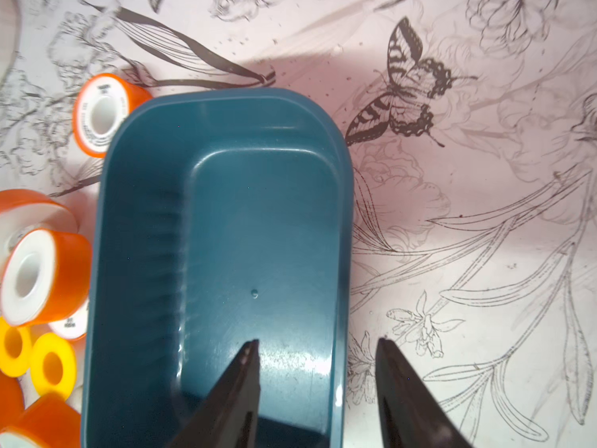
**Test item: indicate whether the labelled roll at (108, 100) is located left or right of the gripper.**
left

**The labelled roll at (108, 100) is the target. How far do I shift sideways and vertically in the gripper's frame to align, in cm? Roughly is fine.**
19 cm to the left and 6 cm up

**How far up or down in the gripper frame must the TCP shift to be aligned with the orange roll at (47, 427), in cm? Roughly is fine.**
16 cm down

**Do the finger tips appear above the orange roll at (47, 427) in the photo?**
yes

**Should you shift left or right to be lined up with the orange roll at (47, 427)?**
left

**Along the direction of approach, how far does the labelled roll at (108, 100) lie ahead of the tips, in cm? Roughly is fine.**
19 cm

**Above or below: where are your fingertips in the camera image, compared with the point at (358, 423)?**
above

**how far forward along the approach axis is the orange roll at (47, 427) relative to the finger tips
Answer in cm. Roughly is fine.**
6 cm

